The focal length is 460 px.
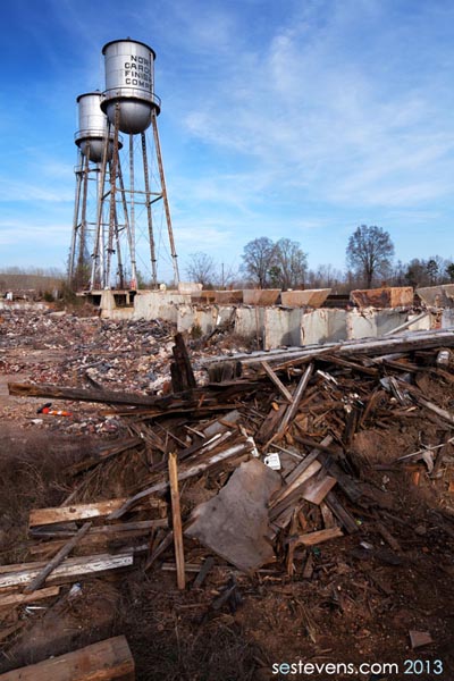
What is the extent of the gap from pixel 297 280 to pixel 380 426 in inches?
1325

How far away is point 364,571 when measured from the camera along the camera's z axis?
3.09 meters

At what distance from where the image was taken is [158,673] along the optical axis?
236 centimetres

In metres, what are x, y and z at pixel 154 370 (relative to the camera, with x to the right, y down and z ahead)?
(-1.62, 0.68, 10.26)

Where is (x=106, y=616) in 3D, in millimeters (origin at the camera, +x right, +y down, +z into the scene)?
(-746, 1705, 2811)

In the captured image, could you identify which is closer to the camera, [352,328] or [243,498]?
[243,498]

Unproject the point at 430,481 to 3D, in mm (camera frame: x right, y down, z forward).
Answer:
(1775, 1231, 3969)

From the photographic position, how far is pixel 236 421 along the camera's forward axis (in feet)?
14.5

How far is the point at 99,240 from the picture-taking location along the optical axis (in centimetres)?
2248

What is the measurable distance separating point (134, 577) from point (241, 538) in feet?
2.68

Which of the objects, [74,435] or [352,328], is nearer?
[74,435]

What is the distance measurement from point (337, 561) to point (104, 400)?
2264 millimetres

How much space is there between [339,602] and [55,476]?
2931 millimetres

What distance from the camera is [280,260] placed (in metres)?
40.7

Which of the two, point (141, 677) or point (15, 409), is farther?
point (15, 409)

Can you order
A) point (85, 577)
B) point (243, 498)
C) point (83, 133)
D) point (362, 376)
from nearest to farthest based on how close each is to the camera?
point (85, 577) → point (243, 498) → point (362, 376) → point (83, 133)

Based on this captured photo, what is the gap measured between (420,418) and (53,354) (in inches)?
473

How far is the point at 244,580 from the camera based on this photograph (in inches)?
122

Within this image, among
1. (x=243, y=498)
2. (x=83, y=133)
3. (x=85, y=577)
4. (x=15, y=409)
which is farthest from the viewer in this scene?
(x=83, y=133)

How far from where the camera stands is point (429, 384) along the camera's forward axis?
4.82m

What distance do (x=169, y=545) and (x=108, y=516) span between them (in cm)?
61

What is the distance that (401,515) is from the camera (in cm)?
365

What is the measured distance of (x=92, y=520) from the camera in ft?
12.1
